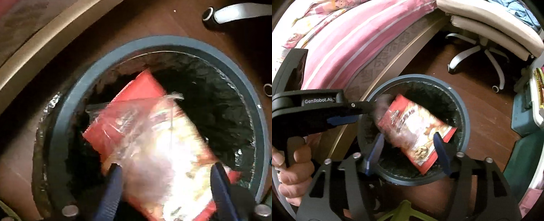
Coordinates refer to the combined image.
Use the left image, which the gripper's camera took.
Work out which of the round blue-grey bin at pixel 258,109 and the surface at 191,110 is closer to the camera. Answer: That would be the round blue-grey bin at pixel 258,109.
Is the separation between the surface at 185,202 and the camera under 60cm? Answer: Yes
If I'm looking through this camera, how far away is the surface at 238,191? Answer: 9.0cm, roughly.
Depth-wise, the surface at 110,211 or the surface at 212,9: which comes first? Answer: Looks like the surface at 110,211.
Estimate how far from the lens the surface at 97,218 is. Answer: 8.1cm, roughly.
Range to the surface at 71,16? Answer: About 23.0cm from the camera.
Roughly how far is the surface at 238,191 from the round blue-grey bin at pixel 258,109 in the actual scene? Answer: About 21.0cm apart.
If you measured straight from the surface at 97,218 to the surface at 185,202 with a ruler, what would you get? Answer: Best guess: 19.5cm.
